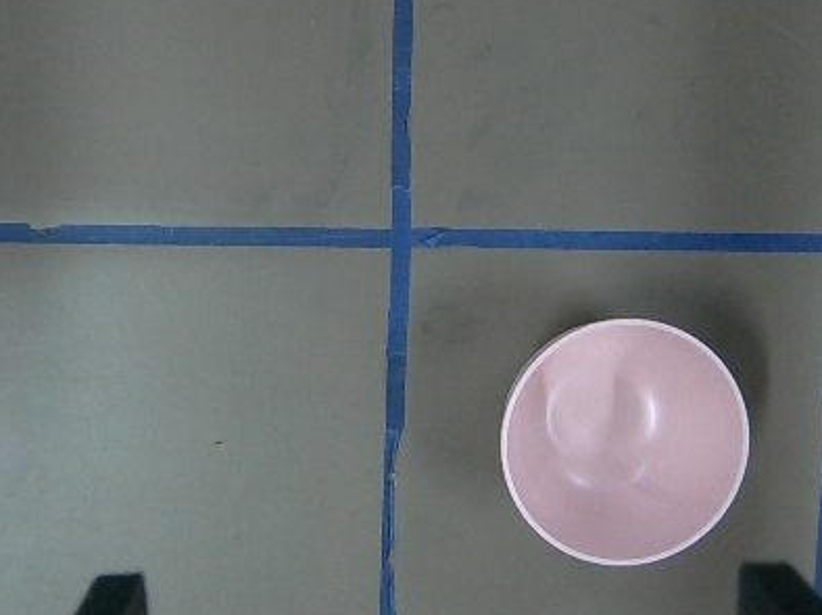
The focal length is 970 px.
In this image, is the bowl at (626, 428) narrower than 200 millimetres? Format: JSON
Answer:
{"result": true}
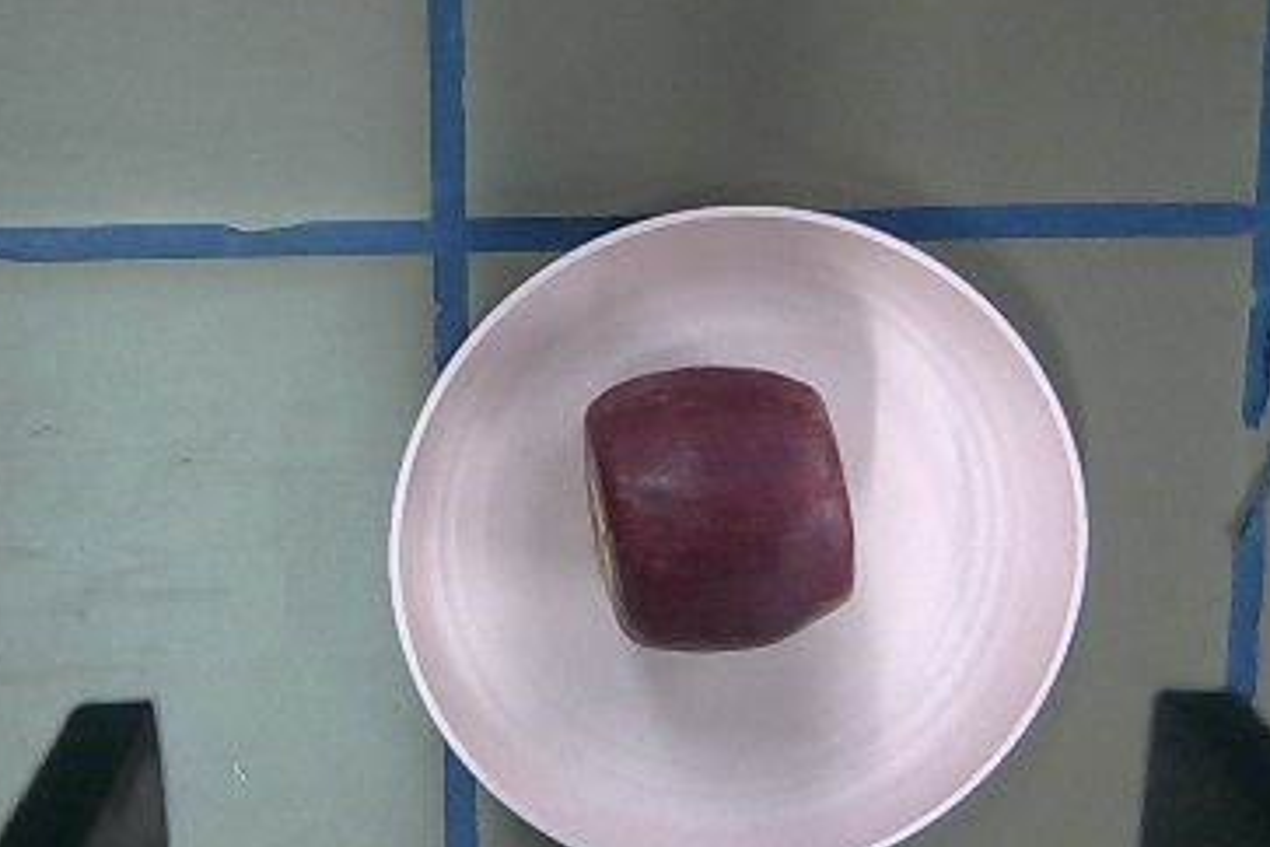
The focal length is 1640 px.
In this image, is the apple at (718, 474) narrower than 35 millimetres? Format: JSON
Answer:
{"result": false}
